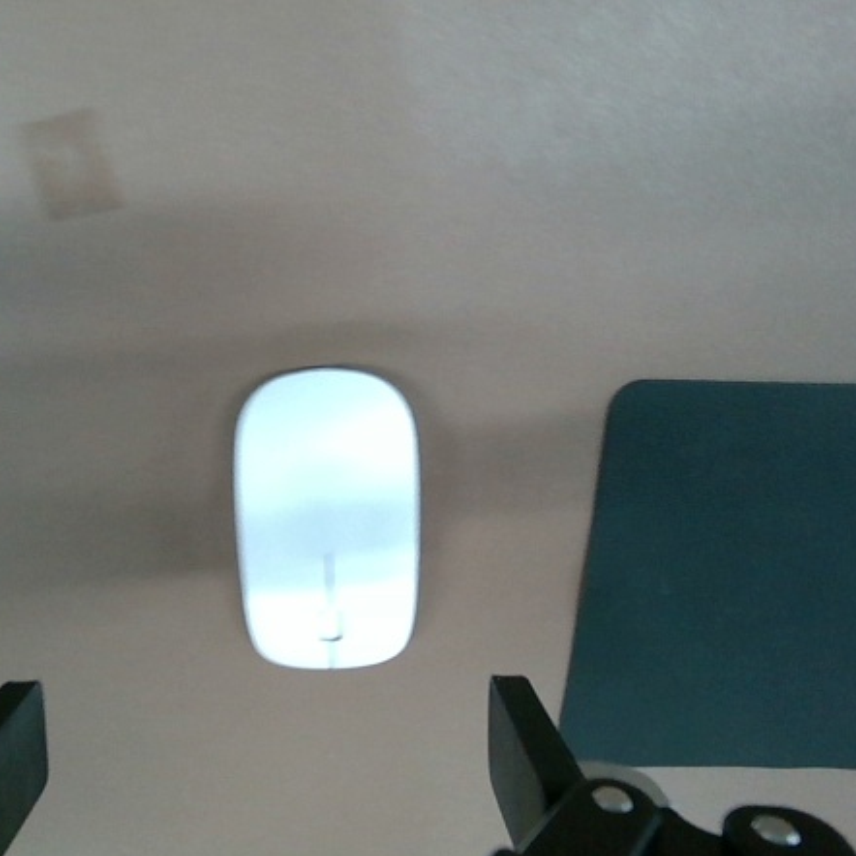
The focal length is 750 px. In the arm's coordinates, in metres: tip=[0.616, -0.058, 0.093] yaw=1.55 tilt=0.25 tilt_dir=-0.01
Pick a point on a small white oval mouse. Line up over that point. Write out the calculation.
Small white oval mouse: at (326, 444)
Where the gripper would land: (285, 505)
Error right in the picture ≈ 0.015 m
Error up in the picture ≈ 0.020 m
Picture right, in the arm's axes = (cos(yaw), sin(yaw)) = (cos(1.55), sin(1.55)) = (0.021, 1.000)
Picture up, in the arm's axes = (-sin(yaw), cos(yaw)) = (-1.000, 0.021)
Move = error right × picture right + error up × picture up = 0.015 × (0.021, 1.000) + 0.020 × (-1.000, 0.021) = (-0.020, 0.015) m
New position = tip + move = (0.616, -0.058) + (-0.020, 0.015) = (0.596, -0.043) m
Distance to move = √((-0.020)² + 0.015²) = 0.025 m
Lined up already (within 0.02 m)? 0.025 ≥ 0.02, so no
